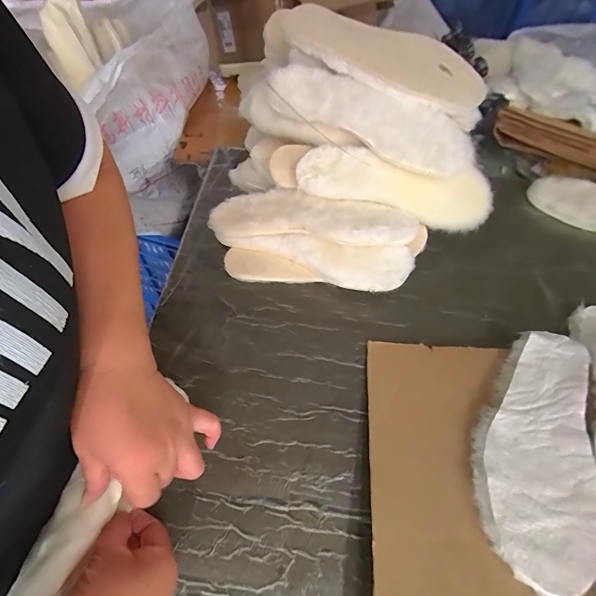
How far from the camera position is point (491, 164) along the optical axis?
2.388 ft

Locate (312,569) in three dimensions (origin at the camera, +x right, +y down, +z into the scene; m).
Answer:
(0.013, 0.253, 0.332)

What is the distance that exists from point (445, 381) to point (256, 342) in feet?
0.745

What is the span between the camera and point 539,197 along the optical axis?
2.000ft

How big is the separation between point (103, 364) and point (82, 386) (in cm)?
2.1

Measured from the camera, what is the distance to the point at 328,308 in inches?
19.36

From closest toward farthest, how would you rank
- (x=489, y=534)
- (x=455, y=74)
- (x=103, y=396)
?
1. (x=103, y=396)
2. (x=489, y=534)
3. (x=455, y=74)

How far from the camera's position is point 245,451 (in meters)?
0.382

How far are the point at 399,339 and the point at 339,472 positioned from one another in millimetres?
179

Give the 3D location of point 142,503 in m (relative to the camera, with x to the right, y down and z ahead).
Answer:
(-0.124, 0.164, 0.281)

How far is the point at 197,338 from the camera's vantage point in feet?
1.465

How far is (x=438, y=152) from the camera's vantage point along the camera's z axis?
0.448 metres

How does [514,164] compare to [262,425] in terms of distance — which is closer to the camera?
[262,425]

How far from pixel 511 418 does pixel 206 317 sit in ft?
1.182

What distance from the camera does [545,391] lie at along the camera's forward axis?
1.262ft

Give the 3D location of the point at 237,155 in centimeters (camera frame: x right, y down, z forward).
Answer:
(-10.8, -25.1, 63.8)

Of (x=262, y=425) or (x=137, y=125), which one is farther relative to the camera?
(x=137, y=125)

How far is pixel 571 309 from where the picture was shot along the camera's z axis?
497mm

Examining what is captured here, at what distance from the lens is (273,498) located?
361 millimetres

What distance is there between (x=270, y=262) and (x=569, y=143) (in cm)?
60.8

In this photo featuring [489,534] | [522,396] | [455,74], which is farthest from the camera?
[455,74]

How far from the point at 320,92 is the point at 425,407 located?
0.409 metres
